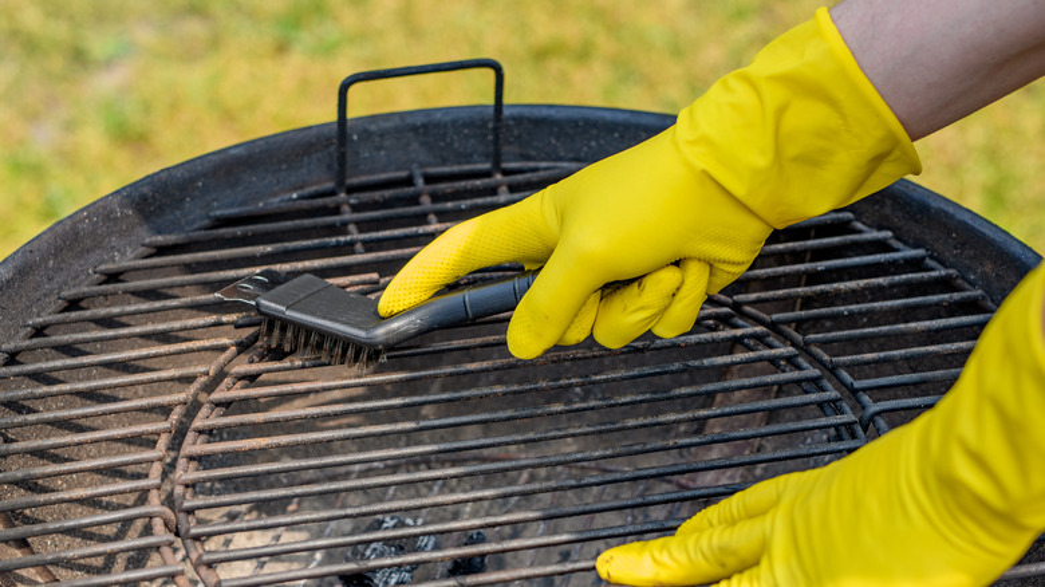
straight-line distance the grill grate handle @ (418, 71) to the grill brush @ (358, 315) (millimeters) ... 137
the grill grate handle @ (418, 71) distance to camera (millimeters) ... 623
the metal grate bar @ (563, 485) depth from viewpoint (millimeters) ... 543
